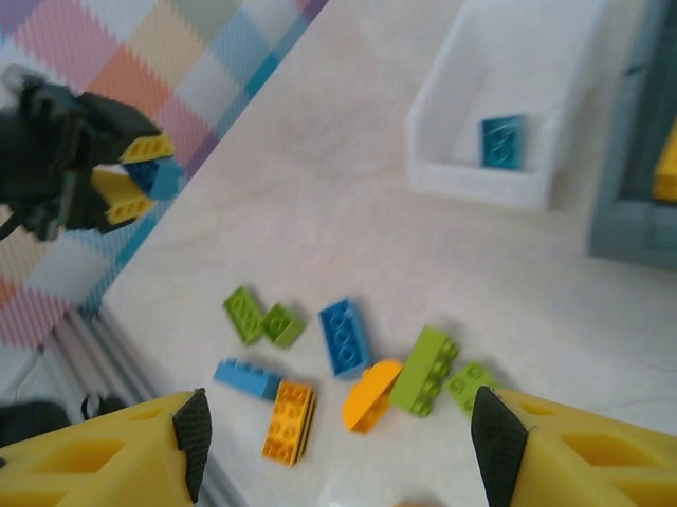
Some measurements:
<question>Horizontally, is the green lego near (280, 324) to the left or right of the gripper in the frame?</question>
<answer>left</answer>
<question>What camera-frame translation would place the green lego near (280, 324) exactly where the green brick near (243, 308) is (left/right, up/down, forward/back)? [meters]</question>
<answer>left 0.045 m, up 0.009 m and forward 0.048 m</answer>
